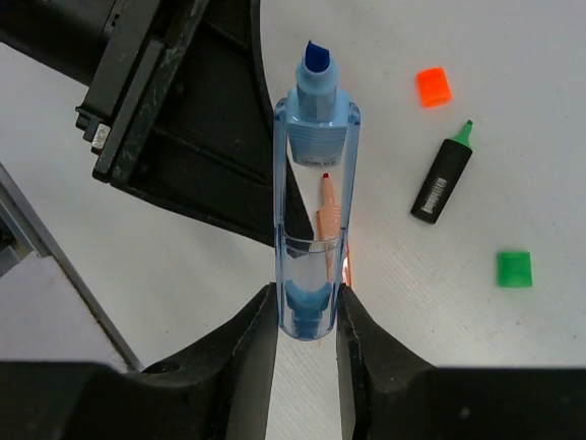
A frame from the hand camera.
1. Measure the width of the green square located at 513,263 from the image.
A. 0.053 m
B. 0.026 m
B
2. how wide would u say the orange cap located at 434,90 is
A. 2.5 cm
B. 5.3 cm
A
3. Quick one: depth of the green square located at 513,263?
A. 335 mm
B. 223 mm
A
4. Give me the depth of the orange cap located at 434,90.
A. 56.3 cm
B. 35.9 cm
B
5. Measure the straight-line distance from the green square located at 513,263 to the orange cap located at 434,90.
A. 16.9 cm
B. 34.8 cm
A
